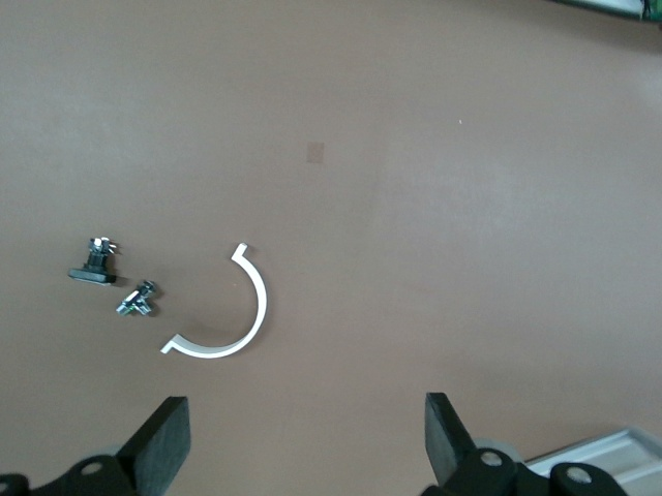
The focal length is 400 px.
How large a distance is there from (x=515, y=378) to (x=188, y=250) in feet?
1.738

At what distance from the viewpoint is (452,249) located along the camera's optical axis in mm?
593

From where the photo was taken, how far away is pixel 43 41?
547 mm

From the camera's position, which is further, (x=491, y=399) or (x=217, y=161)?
(x=491, y=399)

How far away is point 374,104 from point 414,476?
0.569 m

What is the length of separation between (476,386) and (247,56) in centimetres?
59.2

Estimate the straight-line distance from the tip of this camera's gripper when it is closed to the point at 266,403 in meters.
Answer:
0.480

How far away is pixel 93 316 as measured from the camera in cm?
58.4

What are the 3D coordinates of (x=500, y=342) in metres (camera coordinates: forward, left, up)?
(0.609, -0.253, -0.137)

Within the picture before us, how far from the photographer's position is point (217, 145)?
1.862 ft

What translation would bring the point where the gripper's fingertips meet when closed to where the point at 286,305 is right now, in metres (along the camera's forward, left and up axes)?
(0.428, 0.061, -0.016)

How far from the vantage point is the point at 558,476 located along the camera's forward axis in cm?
9.6

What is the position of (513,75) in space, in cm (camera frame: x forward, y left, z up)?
(57.3, -25.8, 25.5)

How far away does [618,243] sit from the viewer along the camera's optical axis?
1.971 feet

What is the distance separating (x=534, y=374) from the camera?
0.615 metres

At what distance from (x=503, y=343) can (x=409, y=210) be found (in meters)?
0.251

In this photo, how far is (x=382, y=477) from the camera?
24.48 inches

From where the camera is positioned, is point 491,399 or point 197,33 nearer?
point 197,33

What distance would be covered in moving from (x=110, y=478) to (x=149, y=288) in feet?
1.712

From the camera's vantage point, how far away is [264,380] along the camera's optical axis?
0.602m

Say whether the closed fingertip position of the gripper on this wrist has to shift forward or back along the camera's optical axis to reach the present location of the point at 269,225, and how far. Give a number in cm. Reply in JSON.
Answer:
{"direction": "forward", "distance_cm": 41.7}

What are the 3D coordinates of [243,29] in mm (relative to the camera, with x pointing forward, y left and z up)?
(554, 126, 311)

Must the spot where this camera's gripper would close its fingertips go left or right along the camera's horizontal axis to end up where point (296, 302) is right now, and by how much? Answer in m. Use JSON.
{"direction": "left", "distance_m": 0.046}

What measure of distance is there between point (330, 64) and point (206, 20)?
182 millimetres

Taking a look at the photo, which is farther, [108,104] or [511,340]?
[511,340]
